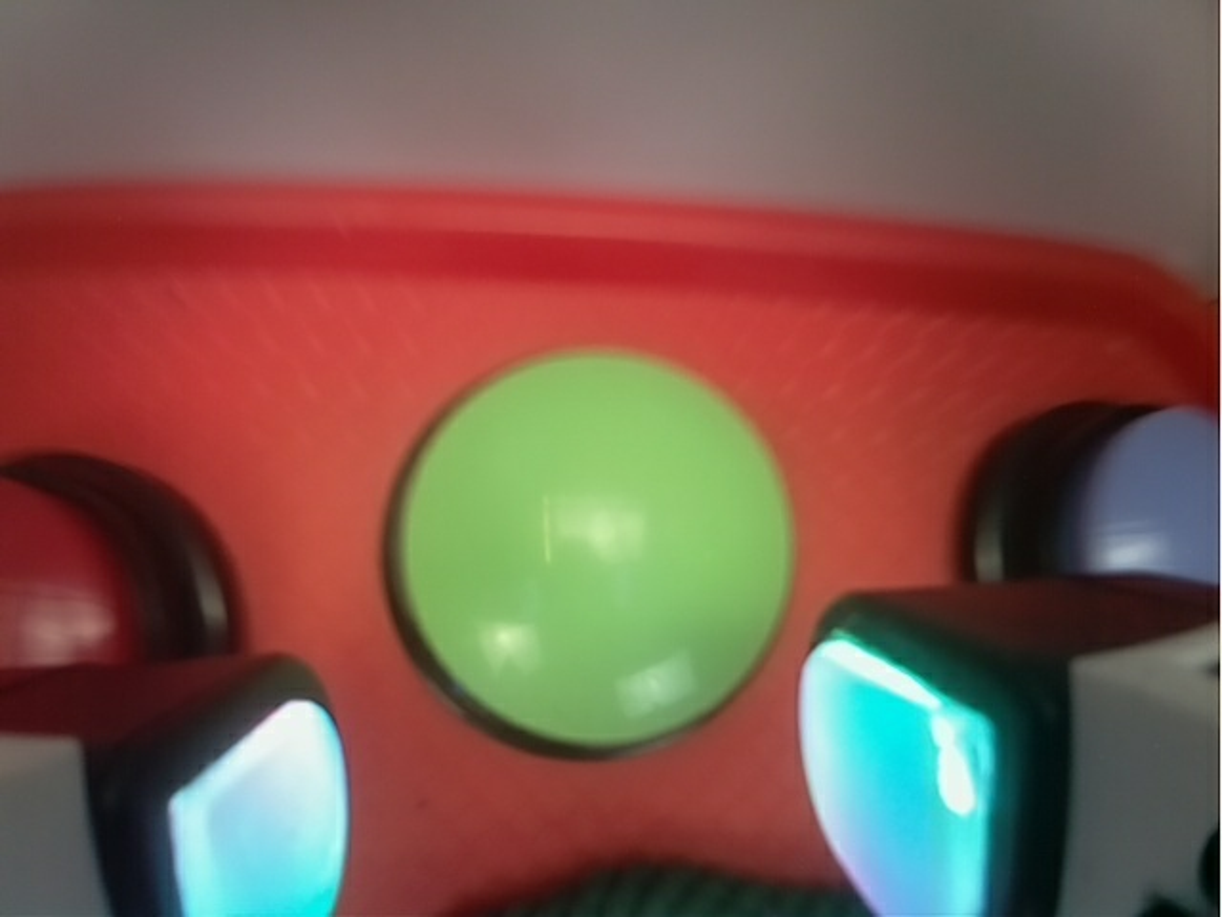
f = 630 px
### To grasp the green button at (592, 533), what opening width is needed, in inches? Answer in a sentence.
The green button at (592, 533) measures 2.9 inches across.

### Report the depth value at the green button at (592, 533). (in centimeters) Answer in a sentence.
Seen from the camera, the green button at (592, 533) lies at a depth of 11.2 centimeters.

